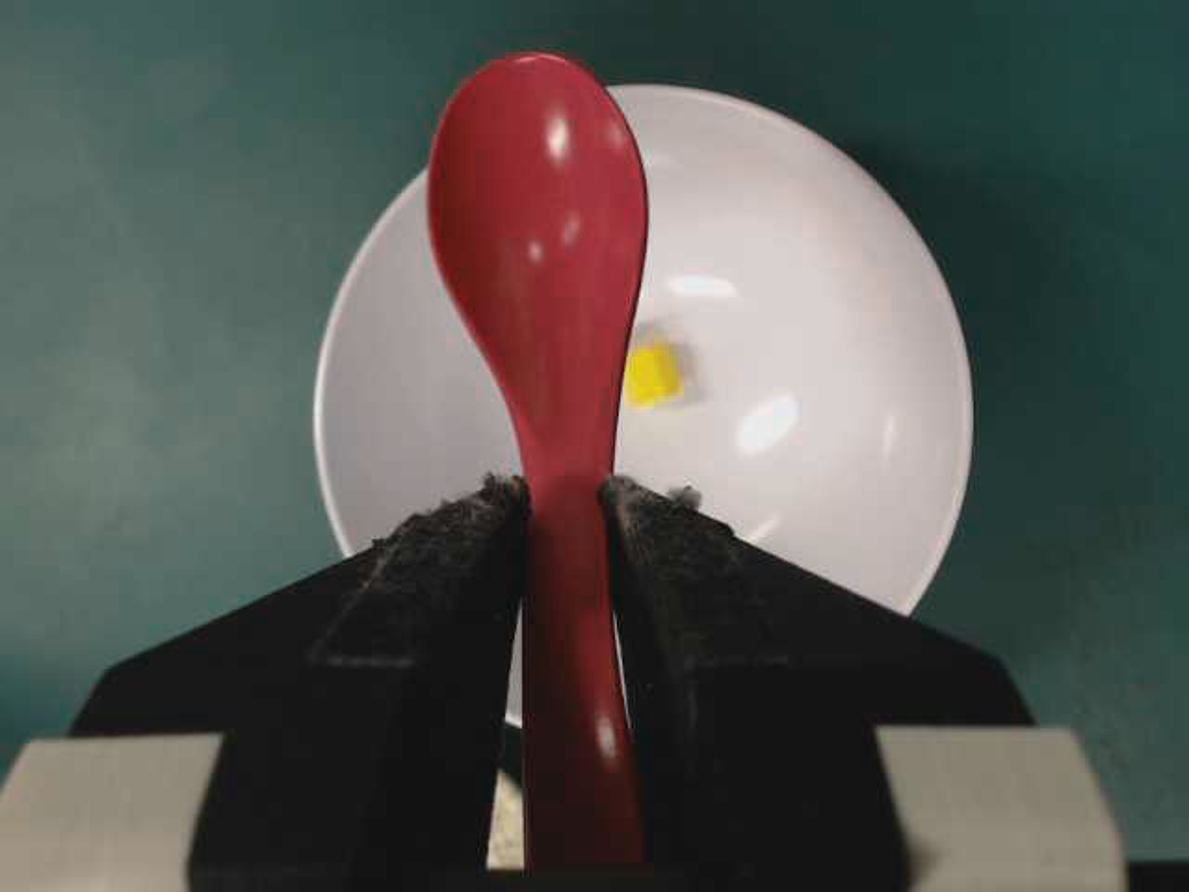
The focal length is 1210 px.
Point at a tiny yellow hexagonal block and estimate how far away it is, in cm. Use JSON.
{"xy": [651, 376], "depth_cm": 32.4}
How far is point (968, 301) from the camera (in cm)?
32.6
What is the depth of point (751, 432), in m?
0.33
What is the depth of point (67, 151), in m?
0.39
